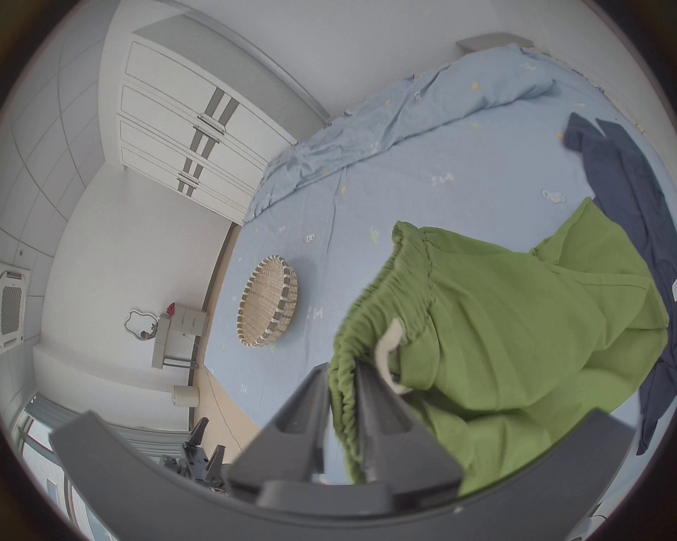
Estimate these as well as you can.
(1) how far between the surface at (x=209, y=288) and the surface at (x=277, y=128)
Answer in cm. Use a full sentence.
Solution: The vector from the surface at (x=209, y=288) to the surface at (x=277, y=128) has a length of 294.8 centimetres.
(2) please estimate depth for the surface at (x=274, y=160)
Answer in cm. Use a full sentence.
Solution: The surface at (x=274, y=160) has a depth from the camera of 114.9 centimetres.
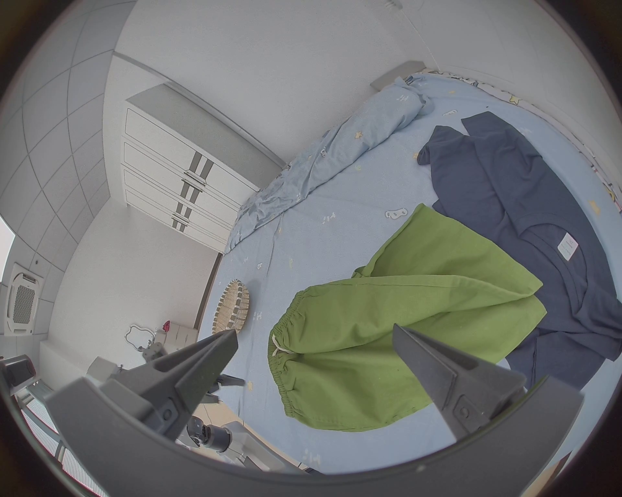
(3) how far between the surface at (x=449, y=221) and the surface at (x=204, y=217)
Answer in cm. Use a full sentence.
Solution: The vector from the surface at (x=449, y=221) to the surface at (x=204, y=217) has a length of 218.9 centimetres.
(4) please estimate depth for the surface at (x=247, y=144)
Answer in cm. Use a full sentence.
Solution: The surface at (x=247, y=144) has a depth from the camera of 147.5 centimetres.
